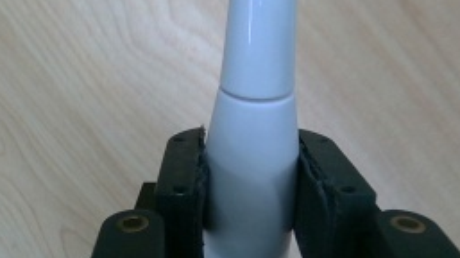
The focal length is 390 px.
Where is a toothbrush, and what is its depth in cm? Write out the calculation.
Pixel: (253, 138)
Edges: (208, 135), (298, 137)
Apparent size = √((298 - 208)² + (137 - 135)²) = 90 px
Physical size ≈ 2.0 cm
Depth = focal length · physical size / apparent size = 390 · 2.0 / 90 = 8.7 cm
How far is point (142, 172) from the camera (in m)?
0.208
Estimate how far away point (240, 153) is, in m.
0.086
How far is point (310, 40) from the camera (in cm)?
21.5
